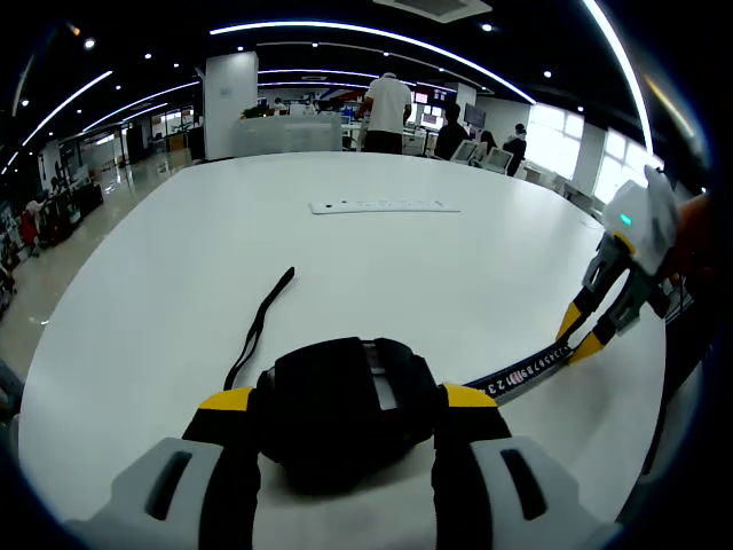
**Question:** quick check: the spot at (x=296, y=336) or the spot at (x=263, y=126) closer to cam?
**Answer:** The spot at (x=296, y=336)

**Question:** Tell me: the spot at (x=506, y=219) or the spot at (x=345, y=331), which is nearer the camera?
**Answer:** The spot at (x=345, y=331)

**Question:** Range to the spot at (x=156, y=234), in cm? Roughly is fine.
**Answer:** 30 cm

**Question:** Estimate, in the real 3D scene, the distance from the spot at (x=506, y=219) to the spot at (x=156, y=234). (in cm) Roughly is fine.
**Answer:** 72 cm

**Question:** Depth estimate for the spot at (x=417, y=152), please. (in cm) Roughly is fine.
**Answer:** 310 cm

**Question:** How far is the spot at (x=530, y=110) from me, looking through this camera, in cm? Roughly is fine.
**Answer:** 377 cm

